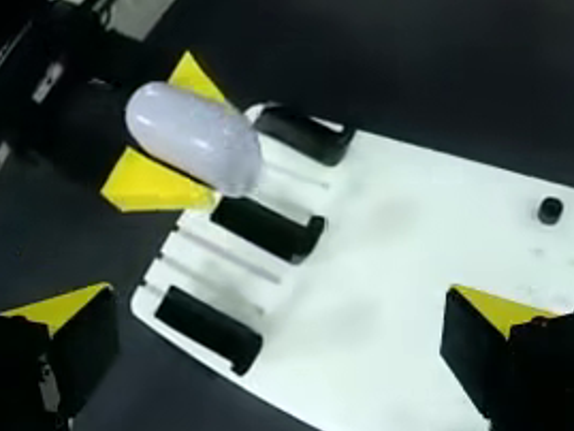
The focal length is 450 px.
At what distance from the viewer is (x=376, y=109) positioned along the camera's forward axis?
27.5 centimetres

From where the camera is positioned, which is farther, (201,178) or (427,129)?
(427,129)

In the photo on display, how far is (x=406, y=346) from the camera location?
20.6 cm

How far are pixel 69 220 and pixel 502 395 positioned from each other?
12.63 inches

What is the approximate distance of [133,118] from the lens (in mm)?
143

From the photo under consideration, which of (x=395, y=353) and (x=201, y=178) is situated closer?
(x=201, y=178)

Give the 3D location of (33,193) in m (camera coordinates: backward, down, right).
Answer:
(-0.348, -0.011, -0.219)

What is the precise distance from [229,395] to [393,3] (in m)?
0.293

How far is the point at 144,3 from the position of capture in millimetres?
373

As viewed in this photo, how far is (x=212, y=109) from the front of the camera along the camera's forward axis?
14.3 cm

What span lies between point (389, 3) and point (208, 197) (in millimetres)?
238

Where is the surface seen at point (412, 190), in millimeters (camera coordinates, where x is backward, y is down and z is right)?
(-237, -12, 67)

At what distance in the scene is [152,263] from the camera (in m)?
0.280

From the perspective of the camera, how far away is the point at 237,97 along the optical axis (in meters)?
0.318

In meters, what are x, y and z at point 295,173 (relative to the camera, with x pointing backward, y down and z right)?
(-0.265, -0.024, 0.005)

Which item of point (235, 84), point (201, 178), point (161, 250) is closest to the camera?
point (201, 178)

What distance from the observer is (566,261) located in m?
0.193

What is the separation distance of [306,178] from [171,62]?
0.358 ft

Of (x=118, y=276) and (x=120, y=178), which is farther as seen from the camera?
(x=118, y=276)

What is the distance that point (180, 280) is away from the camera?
0.261 metres

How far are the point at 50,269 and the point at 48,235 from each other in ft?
0.100

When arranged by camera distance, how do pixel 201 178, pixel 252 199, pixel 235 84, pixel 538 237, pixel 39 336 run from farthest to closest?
pixel 235 84
pixel 252 199
pixel 538 237
pixel 201 178
pixel 39 336

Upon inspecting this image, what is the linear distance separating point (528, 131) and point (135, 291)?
0.844 ft
